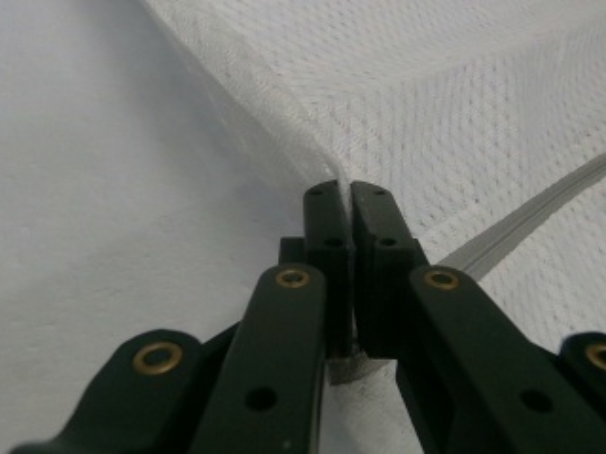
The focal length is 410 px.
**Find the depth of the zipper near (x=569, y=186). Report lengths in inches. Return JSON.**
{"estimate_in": 7.8}

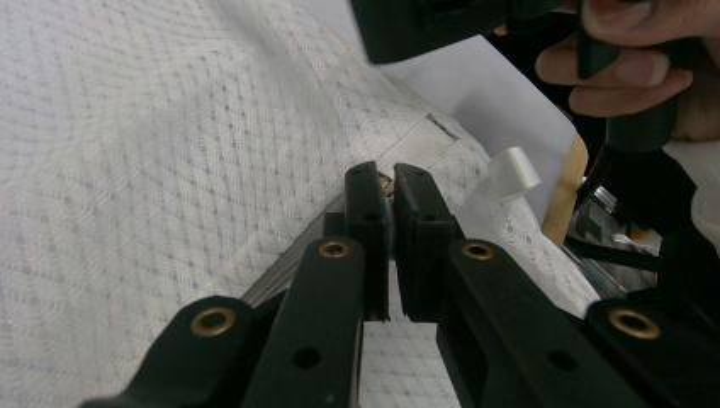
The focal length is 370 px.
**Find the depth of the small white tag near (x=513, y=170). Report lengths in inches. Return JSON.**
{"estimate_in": 6.0}

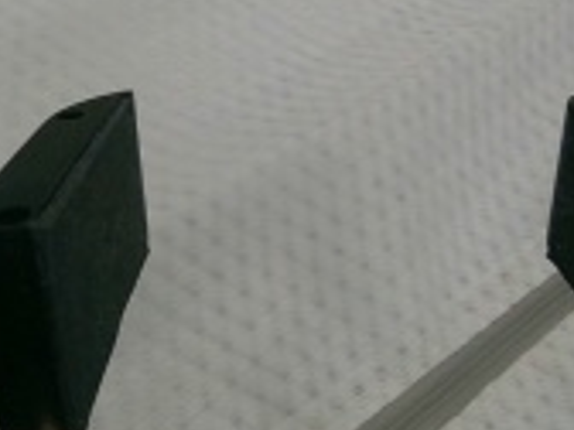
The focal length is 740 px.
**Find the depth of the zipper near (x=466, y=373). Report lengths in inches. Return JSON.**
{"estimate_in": 7.0}

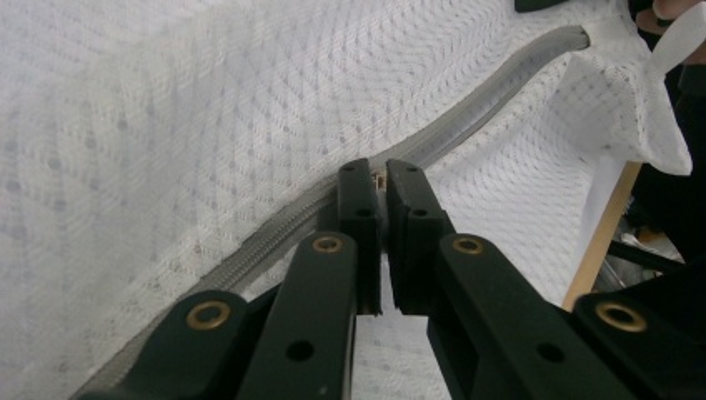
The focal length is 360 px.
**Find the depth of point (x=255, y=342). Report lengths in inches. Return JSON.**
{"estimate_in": 2.5}

